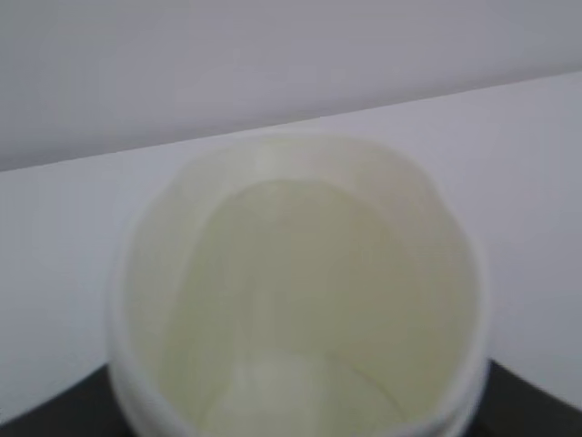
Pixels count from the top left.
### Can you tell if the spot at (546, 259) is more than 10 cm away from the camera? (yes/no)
yes

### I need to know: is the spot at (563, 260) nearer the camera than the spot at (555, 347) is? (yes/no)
no

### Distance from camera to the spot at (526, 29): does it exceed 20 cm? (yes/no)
yes

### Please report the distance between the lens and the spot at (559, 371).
15.8 cm

